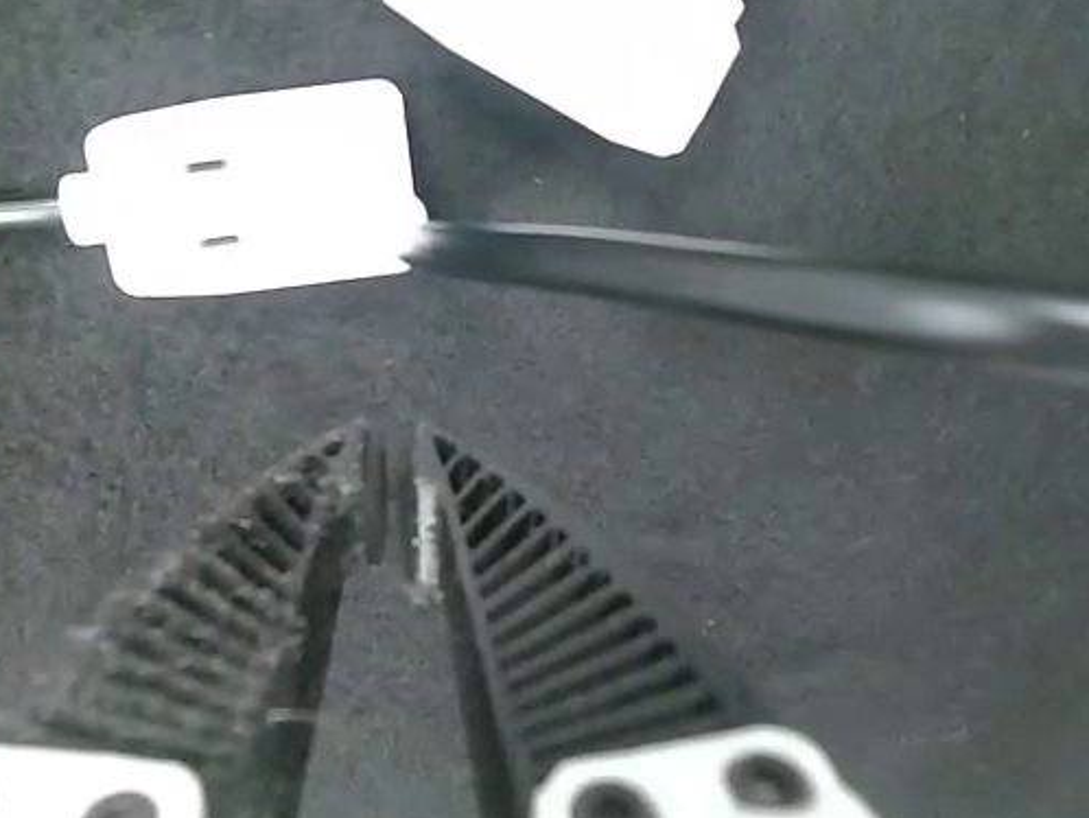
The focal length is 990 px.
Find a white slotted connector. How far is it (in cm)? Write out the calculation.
Location: (248, 191)
Edges: (61, 216), (411, 173)
Size in the image = √((411 − 61)² + (216 − 173)²) = 353 px
Physical size ≈ 5.7 cm
Distance = focal length × physical size / size in the image = 990 × 5.7 / 353 = 16.0 cm
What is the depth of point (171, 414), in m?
0.18
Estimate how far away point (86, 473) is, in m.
0.19
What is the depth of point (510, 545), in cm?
11.0
